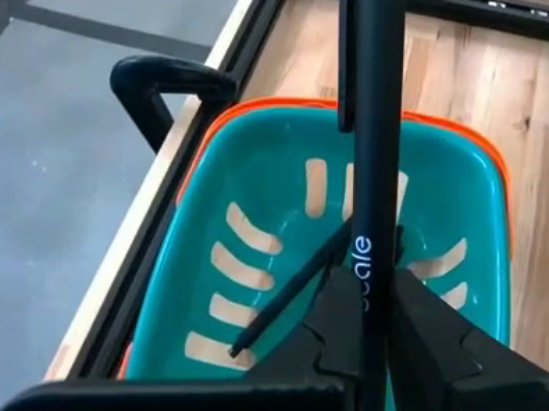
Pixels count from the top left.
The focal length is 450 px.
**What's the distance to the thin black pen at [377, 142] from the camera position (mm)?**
Its depth is about 89 mm.

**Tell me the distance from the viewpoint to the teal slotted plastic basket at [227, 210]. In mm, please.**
Looks like 273 mm.

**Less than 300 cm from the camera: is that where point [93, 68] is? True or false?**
true

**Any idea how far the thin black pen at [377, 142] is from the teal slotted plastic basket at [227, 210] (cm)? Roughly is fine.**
They're about 19 cm apart.

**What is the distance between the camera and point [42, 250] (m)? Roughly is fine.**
Depth: 1.35 m.

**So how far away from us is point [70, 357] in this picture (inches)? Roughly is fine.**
I'd estimate 12 in.

